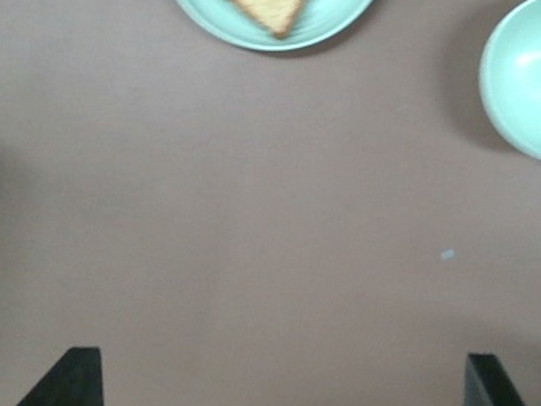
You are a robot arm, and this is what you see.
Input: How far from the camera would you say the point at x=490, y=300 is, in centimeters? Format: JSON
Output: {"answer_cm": 53.1}
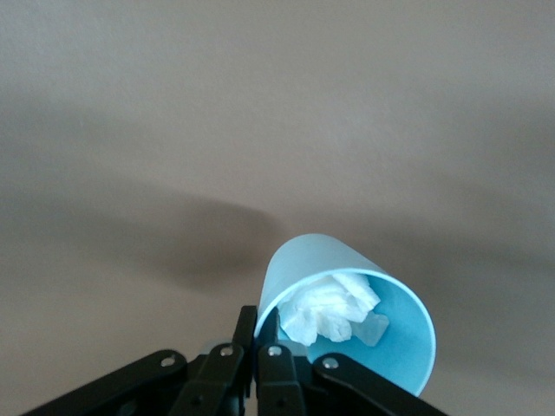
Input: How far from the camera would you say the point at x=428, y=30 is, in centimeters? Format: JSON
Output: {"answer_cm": 25.9}
